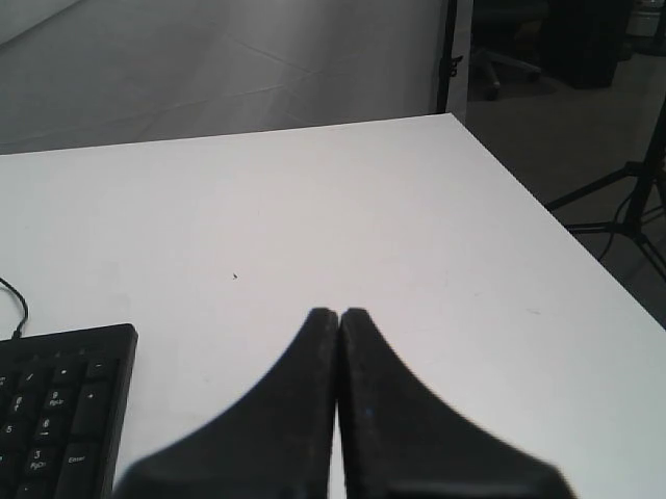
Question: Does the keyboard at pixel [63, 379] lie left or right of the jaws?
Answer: To reach the keyboard at pixel [63, 379], the hand has to go left.

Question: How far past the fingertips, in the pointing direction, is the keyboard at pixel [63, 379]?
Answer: Along where the gripper points, the separation between its tips and the keyboard at pixel [63, 379] is 14.6cm.

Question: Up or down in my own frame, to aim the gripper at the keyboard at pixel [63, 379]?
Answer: To aim directly at the keyboard at pixel [63, 379], the end effector must shift, in its own frame, down.

